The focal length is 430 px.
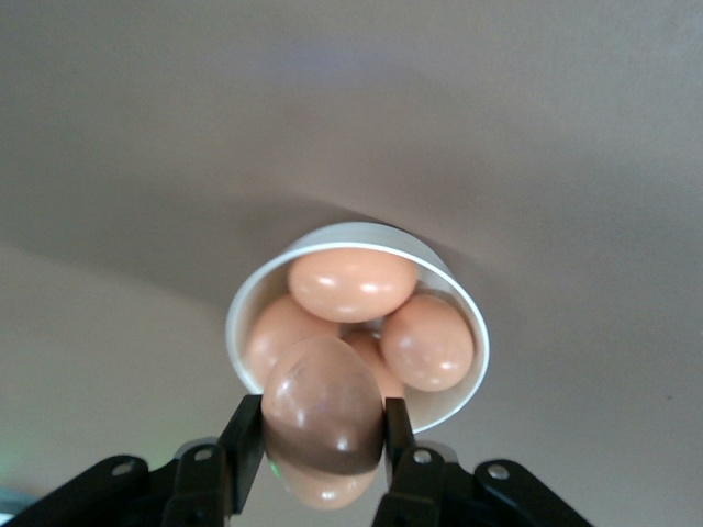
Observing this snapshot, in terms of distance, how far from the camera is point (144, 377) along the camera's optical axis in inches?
11.23

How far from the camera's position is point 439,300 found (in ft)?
0.675

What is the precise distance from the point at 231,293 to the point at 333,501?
135 mm

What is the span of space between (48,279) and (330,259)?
0.183 m

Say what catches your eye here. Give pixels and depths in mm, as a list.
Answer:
- round white bowl (467, 383): 201 mm
- brown egg (323, 404): 137 mm

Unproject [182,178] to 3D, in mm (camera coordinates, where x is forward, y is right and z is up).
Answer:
(208, -84, 43)

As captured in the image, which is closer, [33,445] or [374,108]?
[374,108]

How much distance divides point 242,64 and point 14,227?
0.536 feet

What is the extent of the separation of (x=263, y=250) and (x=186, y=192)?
48 mm

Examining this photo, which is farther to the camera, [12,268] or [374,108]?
[12,268]

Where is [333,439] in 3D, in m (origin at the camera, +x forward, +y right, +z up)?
(0.134, -0.007, -0.055)

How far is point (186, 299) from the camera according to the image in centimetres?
24.7

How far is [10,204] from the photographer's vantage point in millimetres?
225

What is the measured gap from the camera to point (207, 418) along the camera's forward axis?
11.87 inches

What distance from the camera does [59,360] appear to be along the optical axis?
0.934 feet

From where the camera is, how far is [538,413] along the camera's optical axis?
268mm

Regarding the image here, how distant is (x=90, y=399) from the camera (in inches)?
11.93
